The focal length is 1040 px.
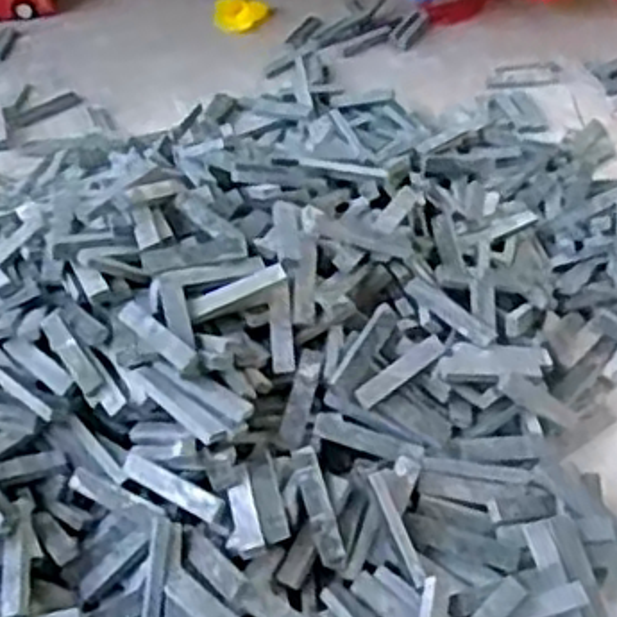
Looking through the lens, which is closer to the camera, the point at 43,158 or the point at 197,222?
the point at 197,222

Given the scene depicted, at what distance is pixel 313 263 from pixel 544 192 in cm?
26.4

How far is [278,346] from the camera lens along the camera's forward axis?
60.6cm

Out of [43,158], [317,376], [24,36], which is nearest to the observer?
[317,376]

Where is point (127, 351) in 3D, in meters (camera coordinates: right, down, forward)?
(-0.101, 0.024, 0.579)

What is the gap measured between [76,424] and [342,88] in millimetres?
445

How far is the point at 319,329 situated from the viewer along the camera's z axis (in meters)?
0.614

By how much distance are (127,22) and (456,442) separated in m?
0.608

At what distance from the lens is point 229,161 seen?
2.276ft

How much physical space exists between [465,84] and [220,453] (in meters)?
0.503

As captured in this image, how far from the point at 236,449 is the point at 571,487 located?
0.618 ft

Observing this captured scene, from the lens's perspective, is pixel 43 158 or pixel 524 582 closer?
pixel 524 582

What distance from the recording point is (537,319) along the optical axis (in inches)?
26.01

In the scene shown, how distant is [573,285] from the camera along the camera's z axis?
0.714 meters

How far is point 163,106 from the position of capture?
920 mm

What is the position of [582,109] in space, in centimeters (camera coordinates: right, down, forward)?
(23.6, -17.1, 90.1)

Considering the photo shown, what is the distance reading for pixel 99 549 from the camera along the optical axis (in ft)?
1.845

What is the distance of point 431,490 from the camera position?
58.5 centimetres

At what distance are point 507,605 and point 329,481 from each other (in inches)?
4.35

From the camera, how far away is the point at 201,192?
25.92 inches

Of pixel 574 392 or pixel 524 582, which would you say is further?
pixel 574 392

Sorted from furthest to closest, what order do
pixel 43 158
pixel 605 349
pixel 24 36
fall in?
pixel 24 36
pixel 43 158
pixel 605 349

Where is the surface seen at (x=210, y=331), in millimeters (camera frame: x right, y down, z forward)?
(-57, 13, 606)
